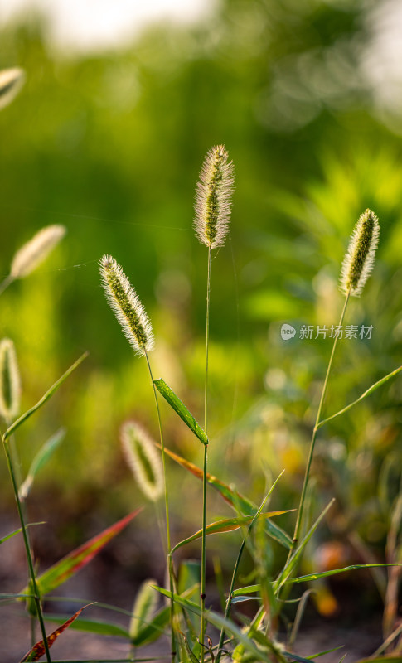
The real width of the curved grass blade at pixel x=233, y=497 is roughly 0.8 cm.
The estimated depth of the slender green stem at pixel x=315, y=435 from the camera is 43.3 cm.
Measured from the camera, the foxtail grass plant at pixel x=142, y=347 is 41.4 cm away.
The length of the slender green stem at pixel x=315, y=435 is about 14.2 cm.
